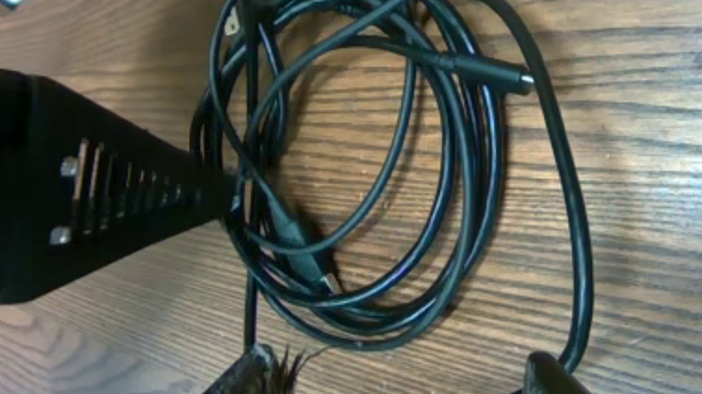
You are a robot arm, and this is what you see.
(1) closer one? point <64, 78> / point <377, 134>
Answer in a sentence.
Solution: Comparing how far point <64, 78> and point <377, 134> are from the camera, the nearer is point <377, 134>.
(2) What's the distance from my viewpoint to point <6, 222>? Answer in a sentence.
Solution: From the lens, point <6, 222> is about 18.1 centimeters away.
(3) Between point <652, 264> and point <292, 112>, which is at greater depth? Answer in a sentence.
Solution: In this photo, of point <652, 264> and point <292, 112>, the more distant one is point <292, 112>.
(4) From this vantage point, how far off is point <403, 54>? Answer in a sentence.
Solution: Measured from the camera, point <403, 54> is 20.8 centimeters away.
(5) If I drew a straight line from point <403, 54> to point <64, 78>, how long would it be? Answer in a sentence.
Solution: The segment joining point <403, 54> and point <64, 78> has a length of 28.3 centimeters.
